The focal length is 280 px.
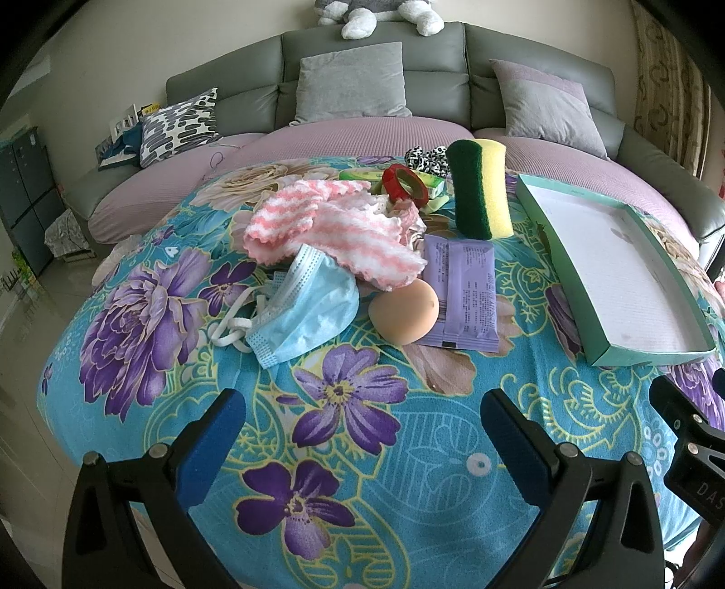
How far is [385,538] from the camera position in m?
0.11

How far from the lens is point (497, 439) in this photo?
8.8cm

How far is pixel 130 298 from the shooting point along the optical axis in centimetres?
24.2

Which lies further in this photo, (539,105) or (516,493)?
(539,105)

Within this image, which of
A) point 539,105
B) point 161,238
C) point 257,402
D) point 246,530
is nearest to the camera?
point 246,530

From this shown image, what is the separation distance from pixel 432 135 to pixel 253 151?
0.47 meters

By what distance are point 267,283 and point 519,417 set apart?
213 mm

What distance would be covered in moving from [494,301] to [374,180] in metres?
0.23

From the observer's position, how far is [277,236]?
22.1cm

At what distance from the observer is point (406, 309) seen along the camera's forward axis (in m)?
0.18

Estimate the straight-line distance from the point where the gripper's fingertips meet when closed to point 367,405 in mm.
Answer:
39

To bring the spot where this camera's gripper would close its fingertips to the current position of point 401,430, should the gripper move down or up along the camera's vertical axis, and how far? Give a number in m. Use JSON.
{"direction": "down", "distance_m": 0.034}

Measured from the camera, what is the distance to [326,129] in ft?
2.11

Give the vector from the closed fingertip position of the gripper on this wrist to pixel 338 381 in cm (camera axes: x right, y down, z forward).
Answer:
(-1.4, 1.0, 4.5)

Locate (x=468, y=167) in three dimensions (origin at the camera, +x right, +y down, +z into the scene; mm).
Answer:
(94, -127, 208)

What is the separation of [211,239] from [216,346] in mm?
172

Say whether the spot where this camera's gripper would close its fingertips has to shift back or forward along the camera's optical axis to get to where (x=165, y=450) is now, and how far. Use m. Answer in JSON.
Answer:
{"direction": "back", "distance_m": 0.071}

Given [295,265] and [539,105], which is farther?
[539,105]

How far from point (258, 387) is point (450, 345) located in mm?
136

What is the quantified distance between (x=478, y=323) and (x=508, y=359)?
3.5 centimetres

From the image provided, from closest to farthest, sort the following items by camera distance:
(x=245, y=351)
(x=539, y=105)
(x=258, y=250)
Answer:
(x=245, y=351) < (x=258, y=250) < (x=539, y=105)

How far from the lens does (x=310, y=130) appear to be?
0.66 m

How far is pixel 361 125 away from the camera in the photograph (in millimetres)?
646

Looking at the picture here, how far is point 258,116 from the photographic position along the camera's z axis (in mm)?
929

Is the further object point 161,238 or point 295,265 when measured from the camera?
point 161,238

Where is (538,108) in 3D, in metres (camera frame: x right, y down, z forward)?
(0.574, -0.659, 0.581)

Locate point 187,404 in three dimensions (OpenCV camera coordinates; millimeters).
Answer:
(-125, 67, 164)
